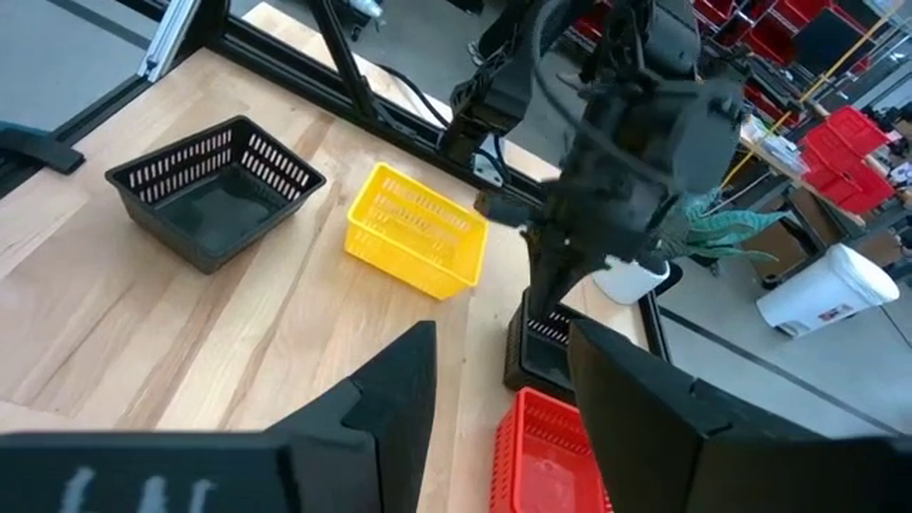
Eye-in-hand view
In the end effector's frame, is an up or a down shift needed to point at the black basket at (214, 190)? down
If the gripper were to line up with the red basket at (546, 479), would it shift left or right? right
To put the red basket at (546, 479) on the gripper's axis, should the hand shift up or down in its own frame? down
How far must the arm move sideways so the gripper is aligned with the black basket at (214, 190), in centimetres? 25.4 cm to the left
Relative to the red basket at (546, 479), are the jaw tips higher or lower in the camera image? higher
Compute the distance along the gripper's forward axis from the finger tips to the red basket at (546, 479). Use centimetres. around 24.4 cm
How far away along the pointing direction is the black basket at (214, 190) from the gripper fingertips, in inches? around 14.1 in
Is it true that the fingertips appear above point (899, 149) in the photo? no
